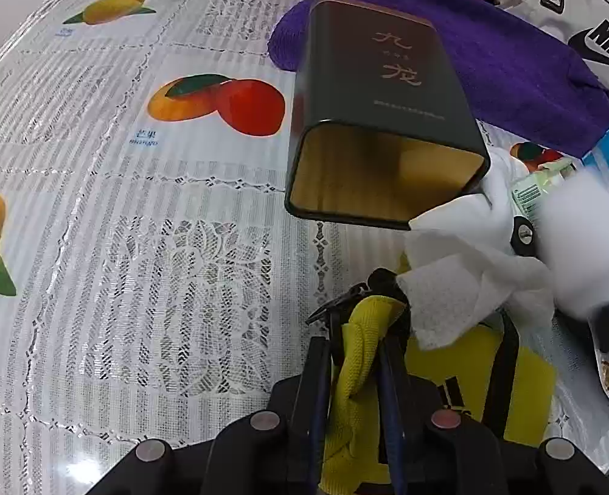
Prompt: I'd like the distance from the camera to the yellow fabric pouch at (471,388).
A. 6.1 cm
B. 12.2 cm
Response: B

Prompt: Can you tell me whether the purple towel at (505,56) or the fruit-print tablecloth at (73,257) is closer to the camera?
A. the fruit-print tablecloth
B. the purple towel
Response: A

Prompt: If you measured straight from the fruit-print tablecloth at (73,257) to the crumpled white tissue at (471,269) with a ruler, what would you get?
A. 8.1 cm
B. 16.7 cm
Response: B

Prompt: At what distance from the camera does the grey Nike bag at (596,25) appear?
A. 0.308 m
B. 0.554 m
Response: A

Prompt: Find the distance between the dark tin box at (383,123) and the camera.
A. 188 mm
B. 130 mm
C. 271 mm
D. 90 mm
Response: B

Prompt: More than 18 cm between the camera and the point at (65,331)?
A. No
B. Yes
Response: A

